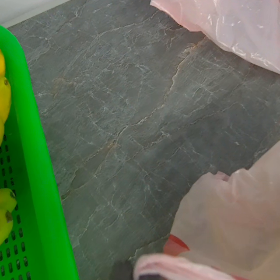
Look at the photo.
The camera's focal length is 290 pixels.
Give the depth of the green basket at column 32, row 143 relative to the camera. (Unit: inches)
Around 8.1 inches
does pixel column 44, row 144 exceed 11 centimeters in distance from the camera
Yes
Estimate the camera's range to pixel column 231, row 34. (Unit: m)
Around 0.310 meters
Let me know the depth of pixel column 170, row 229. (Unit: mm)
Around 286 millimeters
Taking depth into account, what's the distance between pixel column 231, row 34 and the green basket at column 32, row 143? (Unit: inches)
Around 9.1 inches
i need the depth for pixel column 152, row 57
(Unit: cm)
Around 35.9 centimeters
